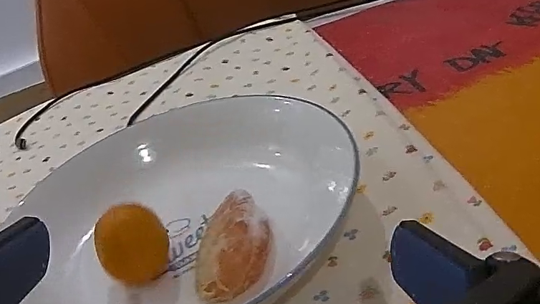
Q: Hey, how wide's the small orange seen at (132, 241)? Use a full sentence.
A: The width across the small orange seen at (132, 241) works out to 3.8 centimeters.
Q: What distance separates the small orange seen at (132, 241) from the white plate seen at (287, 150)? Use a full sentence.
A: The 3D distance between the small orange seen at (132, 241) and the white plate seen at (287, 150) comes to 10.7 centimeters.
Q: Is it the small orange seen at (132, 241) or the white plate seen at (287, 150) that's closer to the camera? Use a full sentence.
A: Between the small orange seen at (132, 241) and the white plate seen at (287, 150), the one closer to the camera is the small orange.
